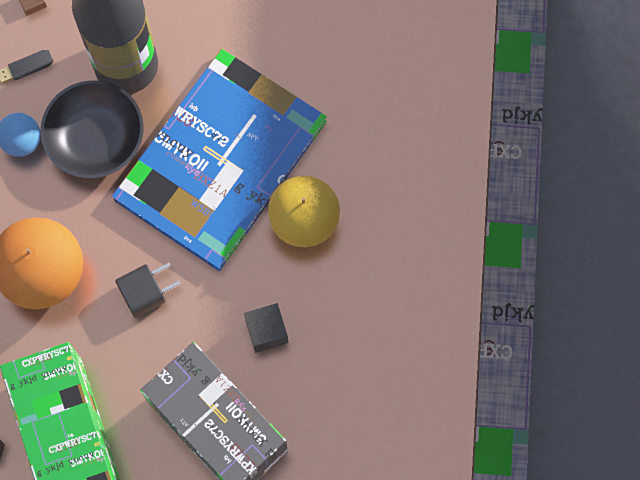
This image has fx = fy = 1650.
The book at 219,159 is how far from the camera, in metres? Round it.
From where the picture was taken, the book at 219,159 is about 1.5m away.

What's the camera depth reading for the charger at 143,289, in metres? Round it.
The distance from the camera to the charger at 143,289 is 1.4m.

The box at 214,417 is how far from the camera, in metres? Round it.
From where the picture was taken, the box at 214,417 is about 1.4m away.

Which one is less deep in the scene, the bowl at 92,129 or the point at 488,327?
Looking at the bowl at 92,129 and the point at 488,327, what sits nearer the lens is the bowl at 92,129.

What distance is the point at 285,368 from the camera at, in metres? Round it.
The distance between the lens and the point at 285,368 is 1.5m.

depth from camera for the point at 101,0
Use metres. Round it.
The point at 101,0 sits 1.3m from the camera.

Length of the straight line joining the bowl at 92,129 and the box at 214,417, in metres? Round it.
The straight-line distance between the bowl at 92,129 and the box at 214,417 is 0.3m.

